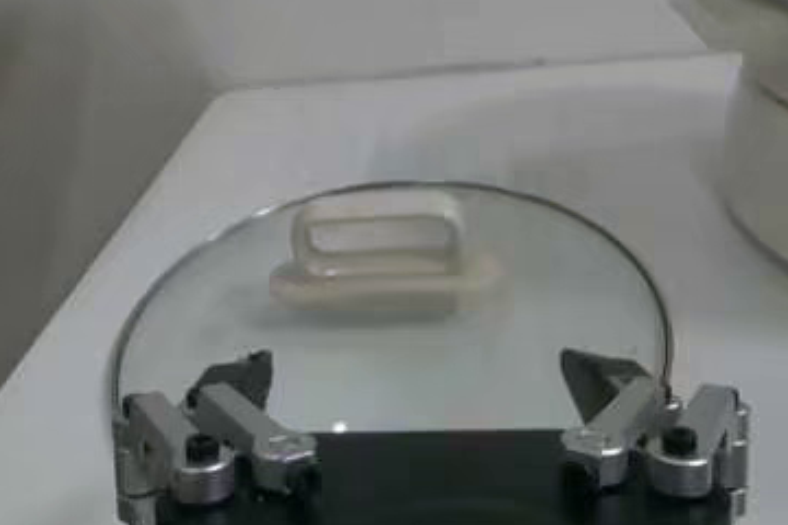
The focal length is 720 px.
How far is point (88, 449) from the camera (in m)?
0.326
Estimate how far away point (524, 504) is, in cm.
14.7
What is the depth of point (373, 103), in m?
0.657
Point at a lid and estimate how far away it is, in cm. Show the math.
Position in the image: (414, 292)
Edge pixels: (136, 306), (664, 306)
Size in the image = 664 - 136 = 528 px
True size ≈ 29.1 cm
Distance = focal length · true size / size in the image = 720 · 29.1 / 528 = 39.7 cm
